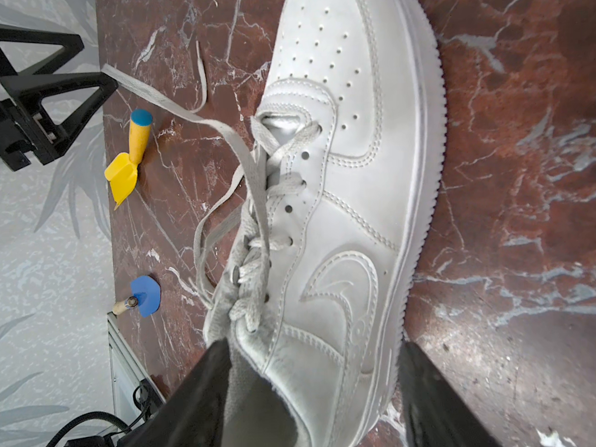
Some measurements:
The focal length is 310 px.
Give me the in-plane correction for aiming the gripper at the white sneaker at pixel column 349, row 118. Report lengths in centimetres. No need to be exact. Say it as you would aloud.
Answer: two centimetres to the right / five centimetres up
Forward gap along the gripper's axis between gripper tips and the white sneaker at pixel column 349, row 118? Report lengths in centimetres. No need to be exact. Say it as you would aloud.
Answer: eight centimetres
